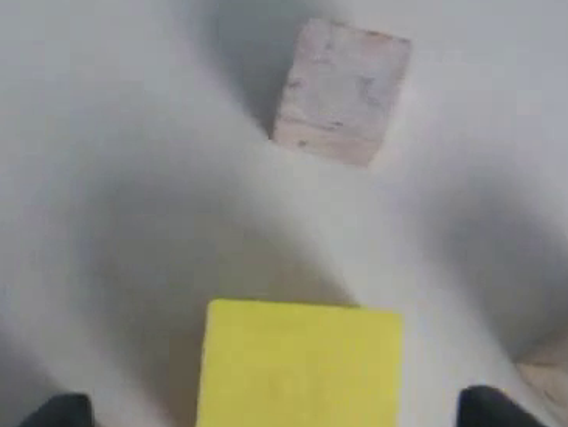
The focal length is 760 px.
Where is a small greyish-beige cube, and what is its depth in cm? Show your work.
Position in the image: (346, 76)
Edges: (323, 156), (359, 29)
Span in pixels = √((359 − 323)² + (156 − 29)²) = 132 px
Real span ≈ 4.9 cm
Depth = focal length × real span / span in pixels = 760 × 4.9 / 132 = 28.2 cm
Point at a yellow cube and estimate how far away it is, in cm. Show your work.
Position in the image: (301, 379)
Edges: (199, 400), (396, 411)
Span in pixels = √((396 − 199)² + (411 − 400)²) = 197 px
Real span ≈ 5.9 cm
Depth = focal length × real span / span in pixels = 760 × 5.9 / 197 = 22.8 cm
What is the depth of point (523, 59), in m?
0.312
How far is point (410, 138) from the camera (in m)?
0.306
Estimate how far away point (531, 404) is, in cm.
29.3
